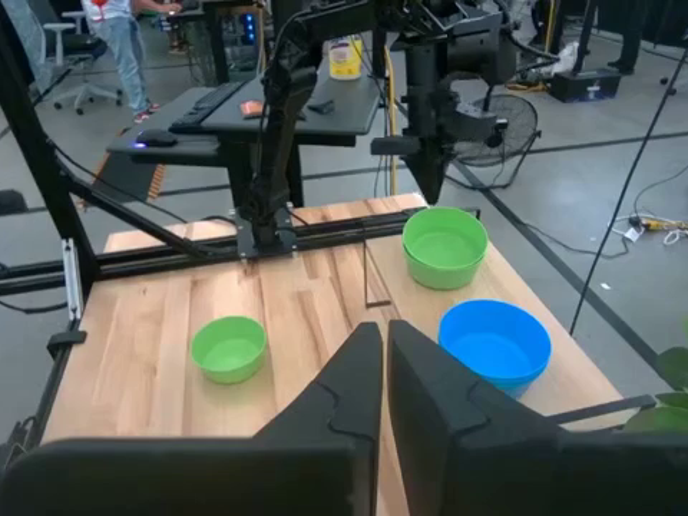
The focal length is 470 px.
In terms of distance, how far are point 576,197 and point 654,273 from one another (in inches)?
28.50

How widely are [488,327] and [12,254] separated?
269.0cm

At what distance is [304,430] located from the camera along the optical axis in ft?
0.192

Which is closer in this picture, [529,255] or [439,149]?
[439,149]

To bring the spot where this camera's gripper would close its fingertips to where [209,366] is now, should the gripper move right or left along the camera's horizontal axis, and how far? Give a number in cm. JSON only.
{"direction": "left", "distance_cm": 22.1}

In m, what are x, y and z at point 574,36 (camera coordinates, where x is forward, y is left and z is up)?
(4.536, -2.251, 2.166)

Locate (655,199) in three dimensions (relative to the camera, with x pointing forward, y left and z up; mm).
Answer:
(2748, -1849, 344)

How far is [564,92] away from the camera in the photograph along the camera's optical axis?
409.5 cm

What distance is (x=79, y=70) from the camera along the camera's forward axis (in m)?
4.889

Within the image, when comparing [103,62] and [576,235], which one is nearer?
[576,235]

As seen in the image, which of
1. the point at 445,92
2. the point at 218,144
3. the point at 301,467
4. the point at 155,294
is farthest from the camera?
the point at 218,144

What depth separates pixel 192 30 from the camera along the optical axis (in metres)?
4.170

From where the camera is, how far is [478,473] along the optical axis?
0.177ft

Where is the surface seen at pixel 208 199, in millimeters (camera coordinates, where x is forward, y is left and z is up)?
(2932, 856, 367)

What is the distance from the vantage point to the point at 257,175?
87.4 centimetres

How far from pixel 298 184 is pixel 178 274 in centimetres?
102.4

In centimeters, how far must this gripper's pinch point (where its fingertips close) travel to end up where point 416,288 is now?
56.1

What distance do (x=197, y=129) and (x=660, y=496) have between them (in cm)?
145.3

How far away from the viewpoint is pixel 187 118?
1.426 meters

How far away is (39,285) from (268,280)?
45.2 cm

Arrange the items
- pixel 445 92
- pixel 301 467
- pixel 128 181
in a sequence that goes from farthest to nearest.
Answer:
pixel 128 181 > pixel 445 92 > pixel 301 467

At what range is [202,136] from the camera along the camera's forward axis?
53.28 inches

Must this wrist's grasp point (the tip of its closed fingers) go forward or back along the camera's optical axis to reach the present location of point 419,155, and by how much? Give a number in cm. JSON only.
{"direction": "forward", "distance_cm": 49.7}

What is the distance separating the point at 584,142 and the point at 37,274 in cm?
356.5

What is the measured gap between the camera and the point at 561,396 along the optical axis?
0.511 metres

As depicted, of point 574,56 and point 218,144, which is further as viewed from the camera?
point 574,56

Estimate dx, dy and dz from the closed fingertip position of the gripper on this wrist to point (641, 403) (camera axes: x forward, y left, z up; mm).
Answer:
(353, -288, -126)
